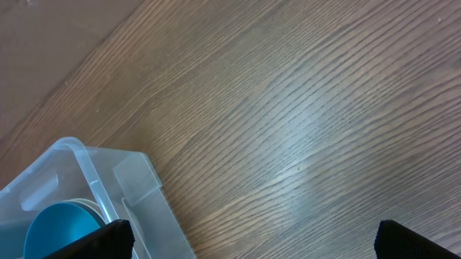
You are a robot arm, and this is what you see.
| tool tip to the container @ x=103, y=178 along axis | 7.6 inches |
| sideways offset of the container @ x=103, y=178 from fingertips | left: 7.2 inches |
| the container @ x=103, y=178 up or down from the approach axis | down |
